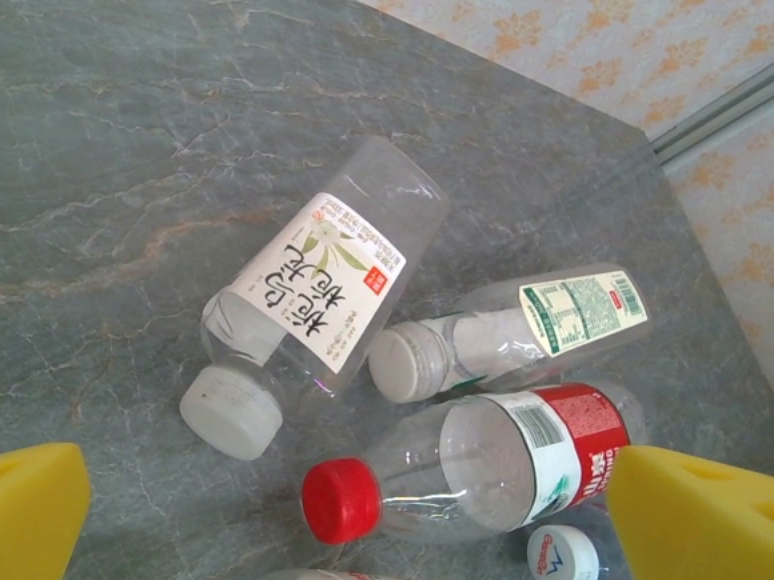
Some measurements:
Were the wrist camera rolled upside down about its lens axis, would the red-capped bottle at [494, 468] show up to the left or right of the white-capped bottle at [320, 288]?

left

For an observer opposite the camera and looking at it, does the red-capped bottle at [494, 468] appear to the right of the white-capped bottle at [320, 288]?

no

